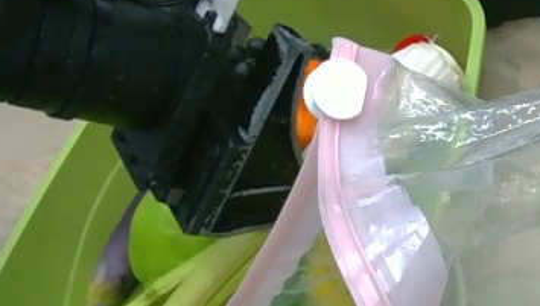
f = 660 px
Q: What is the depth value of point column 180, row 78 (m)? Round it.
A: 0.28 metres
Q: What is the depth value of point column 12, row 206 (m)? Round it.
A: 0.62 metres
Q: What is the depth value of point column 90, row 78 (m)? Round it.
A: 0.27 metres
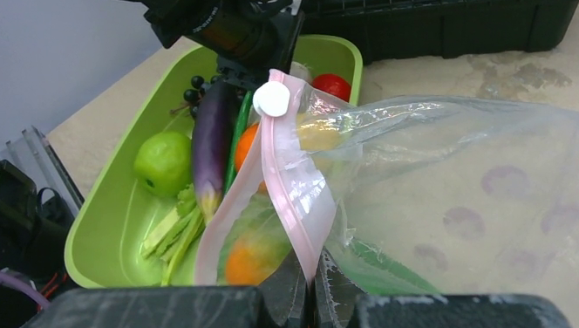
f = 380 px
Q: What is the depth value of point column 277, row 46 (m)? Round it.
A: 0.37 metres
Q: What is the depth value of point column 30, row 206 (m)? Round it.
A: 0.43 metres
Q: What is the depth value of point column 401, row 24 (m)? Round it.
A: 0.46 metres
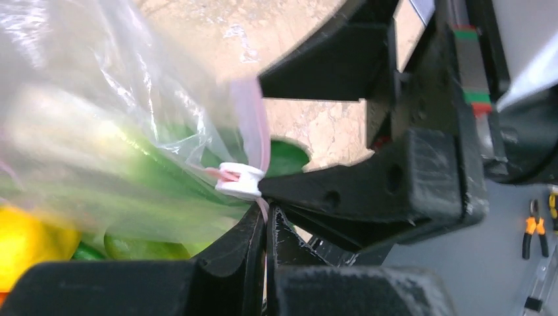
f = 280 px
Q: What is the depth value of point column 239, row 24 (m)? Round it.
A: 0.39 metres
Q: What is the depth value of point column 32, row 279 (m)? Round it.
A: 0.03 metres
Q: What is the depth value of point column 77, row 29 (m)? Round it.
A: 0.31 metres
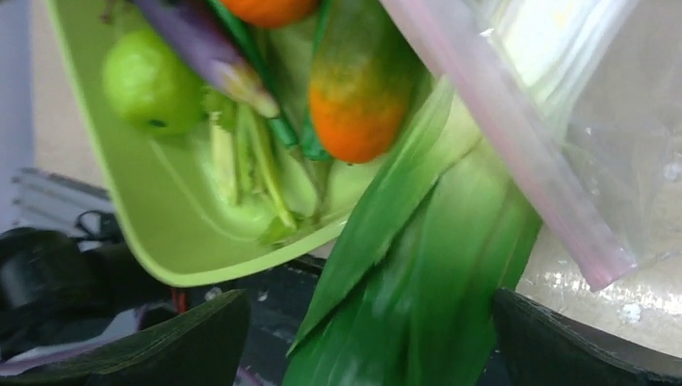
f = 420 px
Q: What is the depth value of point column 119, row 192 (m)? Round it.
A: 0.34 metres
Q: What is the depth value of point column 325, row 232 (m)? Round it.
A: 0.23 metres
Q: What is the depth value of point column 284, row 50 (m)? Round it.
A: 0.33 metres
